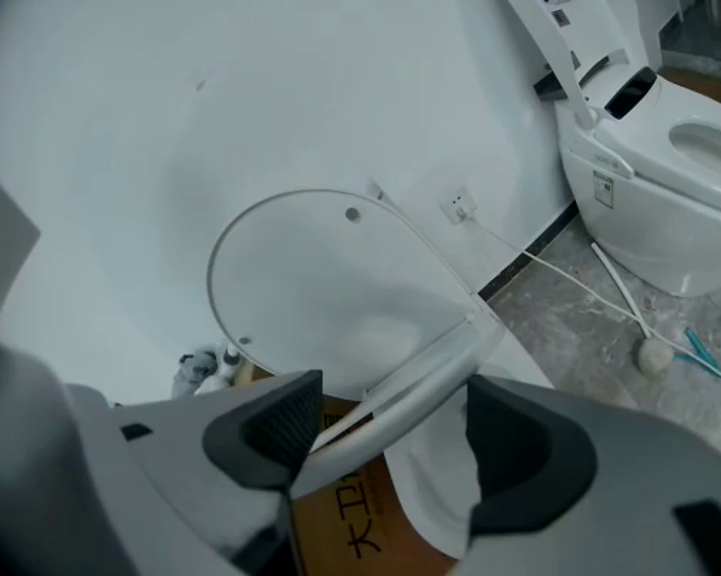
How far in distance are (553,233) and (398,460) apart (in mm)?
911

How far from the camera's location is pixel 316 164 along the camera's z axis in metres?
0.395

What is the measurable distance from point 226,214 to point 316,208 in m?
0.312

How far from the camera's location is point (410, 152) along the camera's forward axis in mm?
407

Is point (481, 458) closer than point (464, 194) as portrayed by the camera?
Yes

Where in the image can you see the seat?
[415,383]

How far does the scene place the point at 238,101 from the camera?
294 millimetres

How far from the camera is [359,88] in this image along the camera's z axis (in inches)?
12.32

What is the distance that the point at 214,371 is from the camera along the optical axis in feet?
1.998

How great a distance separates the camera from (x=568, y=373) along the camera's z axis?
45.9cm

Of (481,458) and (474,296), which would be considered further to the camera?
(474,296)

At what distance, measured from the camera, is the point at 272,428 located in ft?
0.199

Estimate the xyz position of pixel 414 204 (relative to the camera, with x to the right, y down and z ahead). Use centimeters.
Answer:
(12.9, -20.4, 48.5)

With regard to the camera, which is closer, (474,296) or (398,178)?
(474,296)

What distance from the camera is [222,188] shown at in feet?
1.273

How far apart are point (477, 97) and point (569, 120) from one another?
0.828 feet

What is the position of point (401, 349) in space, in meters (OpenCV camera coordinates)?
(0.077, 0.119, 0.404)

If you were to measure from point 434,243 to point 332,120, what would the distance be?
1.307 ft
